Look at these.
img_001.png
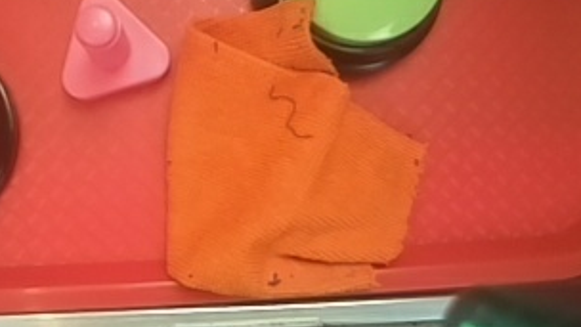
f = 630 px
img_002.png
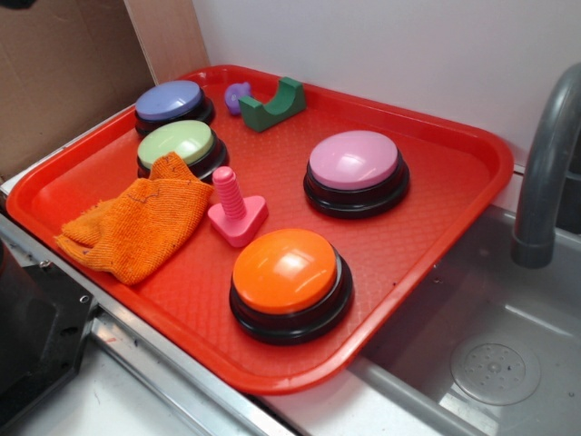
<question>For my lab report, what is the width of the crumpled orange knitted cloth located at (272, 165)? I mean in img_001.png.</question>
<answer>Maybe 4.6 inches.</answer>
